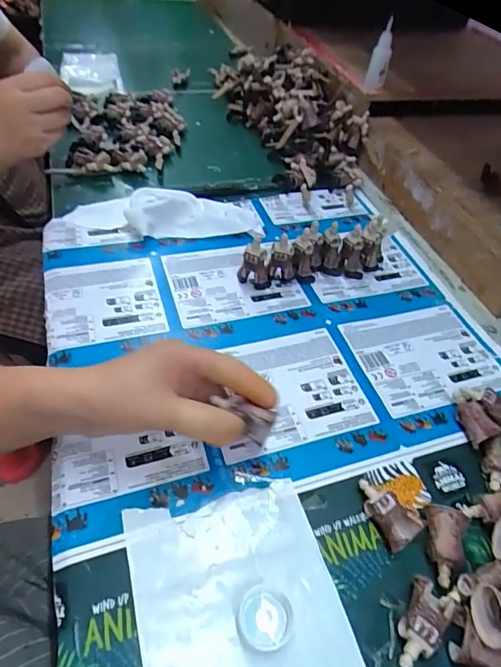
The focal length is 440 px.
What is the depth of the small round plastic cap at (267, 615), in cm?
26.1
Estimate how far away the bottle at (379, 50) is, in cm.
60.0
